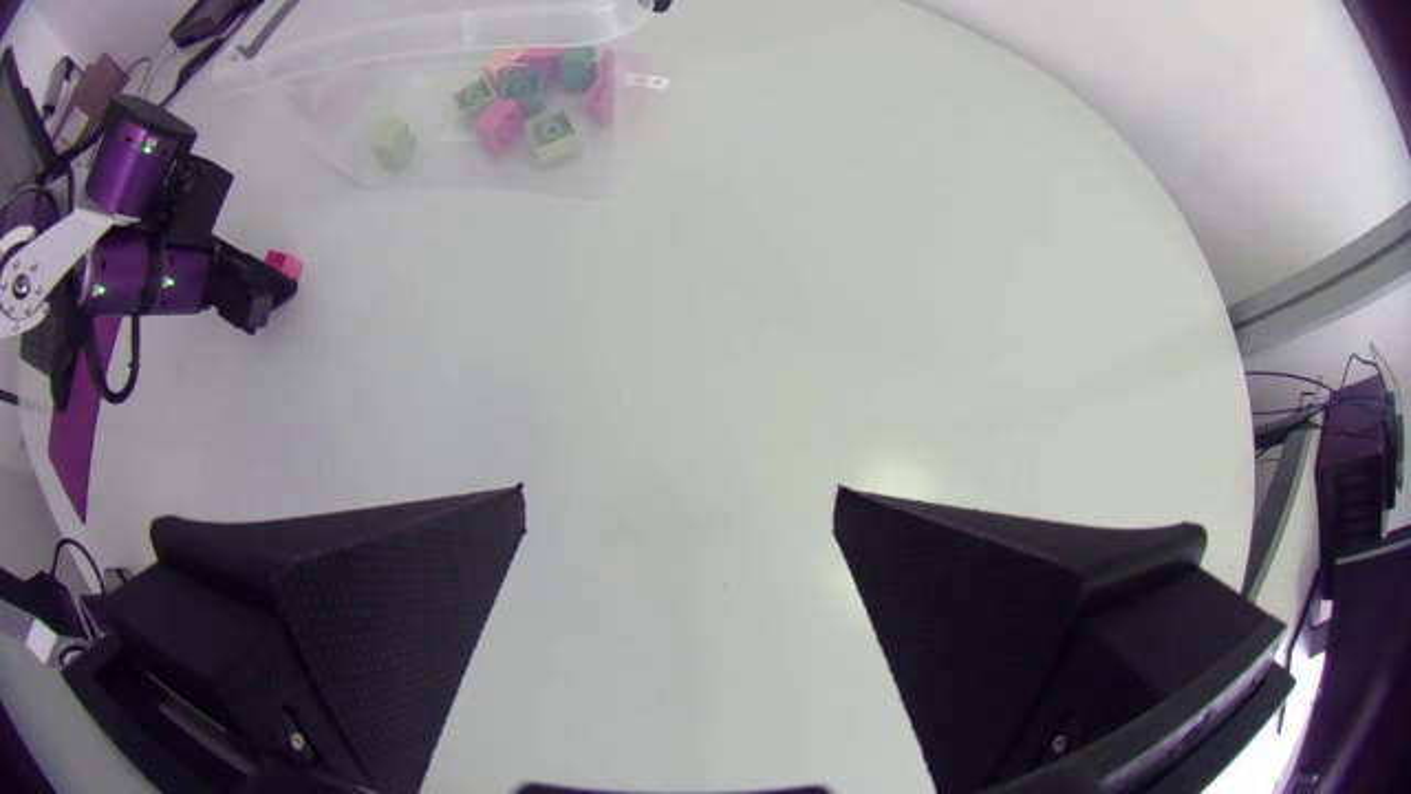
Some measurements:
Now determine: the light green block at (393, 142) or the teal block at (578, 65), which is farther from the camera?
the light green block
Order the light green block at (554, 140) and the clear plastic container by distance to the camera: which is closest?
That would be the clear plastic container.
